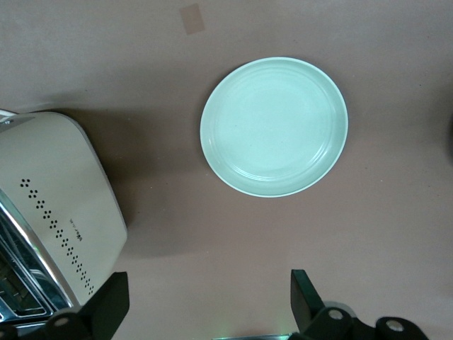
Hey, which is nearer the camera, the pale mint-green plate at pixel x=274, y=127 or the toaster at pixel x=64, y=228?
The toaster

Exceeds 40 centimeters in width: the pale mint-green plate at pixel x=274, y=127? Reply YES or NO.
NO

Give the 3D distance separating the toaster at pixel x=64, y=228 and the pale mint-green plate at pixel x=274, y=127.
Around 291 millimeters

